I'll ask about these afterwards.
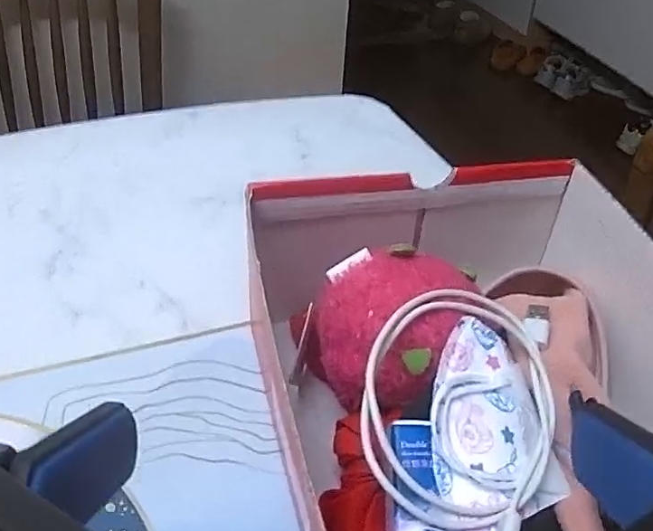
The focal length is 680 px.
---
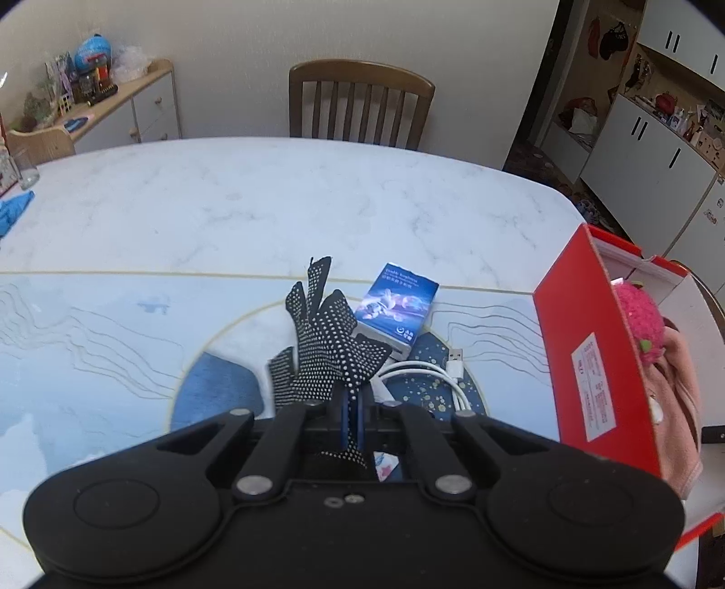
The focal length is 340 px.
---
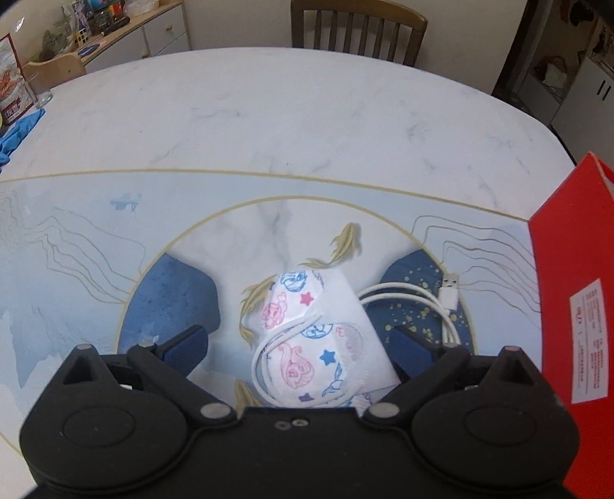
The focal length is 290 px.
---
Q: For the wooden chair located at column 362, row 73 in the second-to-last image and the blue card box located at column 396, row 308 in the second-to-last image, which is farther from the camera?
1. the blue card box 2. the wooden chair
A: 2.
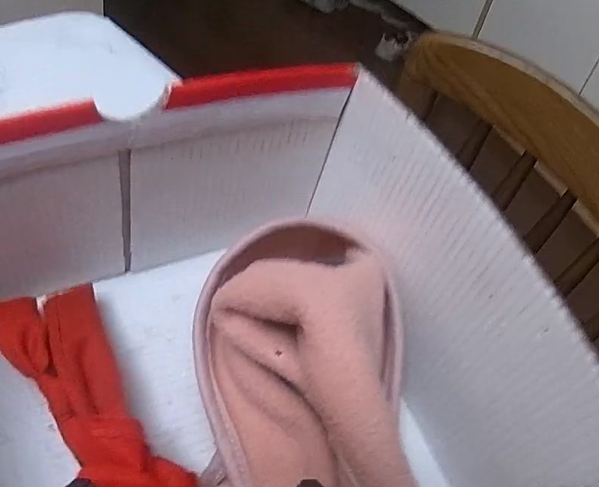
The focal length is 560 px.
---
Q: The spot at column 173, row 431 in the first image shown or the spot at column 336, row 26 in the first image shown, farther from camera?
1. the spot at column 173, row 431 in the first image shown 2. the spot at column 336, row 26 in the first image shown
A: 2.
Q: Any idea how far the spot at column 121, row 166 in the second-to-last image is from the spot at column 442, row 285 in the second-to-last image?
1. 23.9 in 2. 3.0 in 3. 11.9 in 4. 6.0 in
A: 3.
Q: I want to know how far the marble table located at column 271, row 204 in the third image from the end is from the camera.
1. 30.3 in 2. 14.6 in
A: 2.
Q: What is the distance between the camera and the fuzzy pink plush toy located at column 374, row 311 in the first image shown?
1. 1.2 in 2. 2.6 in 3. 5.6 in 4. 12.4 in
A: 4.
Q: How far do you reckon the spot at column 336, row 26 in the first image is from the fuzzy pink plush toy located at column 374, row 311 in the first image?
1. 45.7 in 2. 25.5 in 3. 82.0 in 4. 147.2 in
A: 1.
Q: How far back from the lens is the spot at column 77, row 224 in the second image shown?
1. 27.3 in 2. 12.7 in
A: 2.
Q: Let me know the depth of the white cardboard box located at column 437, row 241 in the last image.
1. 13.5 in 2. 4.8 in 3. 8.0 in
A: 3.
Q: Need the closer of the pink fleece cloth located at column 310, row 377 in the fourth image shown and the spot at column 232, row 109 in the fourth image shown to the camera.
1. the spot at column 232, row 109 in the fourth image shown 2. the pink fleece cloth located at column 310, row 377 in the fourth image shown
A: 2.
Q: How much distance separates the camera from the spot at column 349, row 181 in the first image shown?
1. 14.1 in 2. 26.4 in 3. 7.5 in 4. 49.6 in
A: 1.
